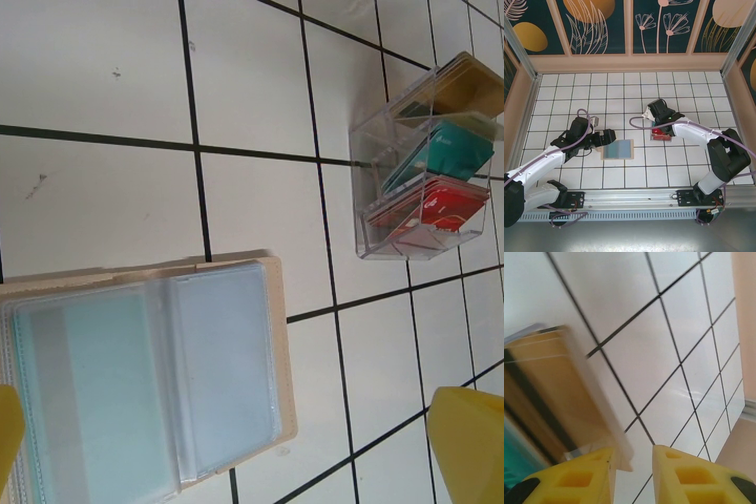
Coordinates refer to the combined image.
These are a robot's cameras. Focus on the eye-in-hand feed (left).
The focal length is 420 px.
Q: lateral offset of the card holder near (138, 389) from the end effector's fingertips. [cm] Format: JSON Positive means right.
Answer:
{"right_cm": -3.7}
How far does the hand need to go straight ahead to be even with the card holder near (138, 389), in cm? Format: JSON
Answer:
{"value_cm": 6.6}
